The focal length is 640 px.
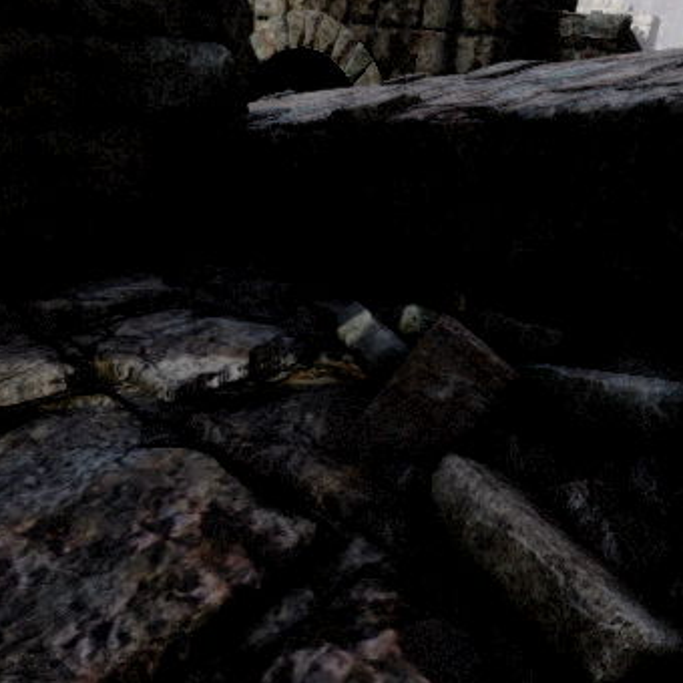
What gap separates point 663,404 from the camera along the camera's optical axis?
1.65 metres

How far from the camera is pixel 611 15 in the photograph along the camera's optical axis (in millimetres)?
7248

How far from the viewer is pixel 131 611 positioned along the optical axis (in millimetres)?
1537

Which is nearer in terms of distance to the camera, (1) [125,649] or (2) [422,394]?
(1) [125,649]

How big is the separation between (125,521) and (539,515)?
1136mm

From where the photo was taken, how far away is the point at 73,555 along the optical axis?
5.57 ft

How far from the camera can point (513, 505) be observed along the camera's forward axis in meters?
1.61

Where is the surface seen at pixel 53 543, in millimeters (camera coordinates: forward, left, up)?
(1735, 755, -533)

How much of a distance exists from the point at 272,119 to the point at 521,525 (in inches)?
123

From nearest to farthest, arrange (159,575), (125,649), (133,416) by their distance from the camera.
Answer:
1. (125,649)
2. (159,575)
3. (133,416)

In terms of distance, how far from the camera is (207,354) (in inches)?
114

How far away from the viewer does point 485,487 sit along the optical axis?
1656 millimetres

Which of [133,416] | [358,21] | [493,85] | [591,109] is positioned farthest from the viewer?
[358,21]

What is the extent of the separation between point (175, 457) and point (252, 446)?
0.83ft

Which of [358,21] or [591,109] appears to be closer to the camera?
[591,109]

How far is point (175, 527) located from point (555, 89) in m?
2.17

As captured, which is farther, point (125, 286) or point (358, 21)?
point (358, 21)

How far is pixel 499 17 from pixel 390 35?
5.11 feet

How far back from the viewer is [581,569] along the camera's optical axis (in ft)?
4.58

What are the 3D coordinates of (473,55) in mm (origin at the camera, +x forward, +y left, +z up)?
(7639, -1585, 3417)

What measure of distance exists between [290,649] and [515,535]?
23.0 inches

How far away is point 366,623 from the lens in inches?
60.8

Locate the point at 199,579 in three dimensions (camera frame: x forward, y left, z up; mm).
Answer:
(1645, 355, -604)
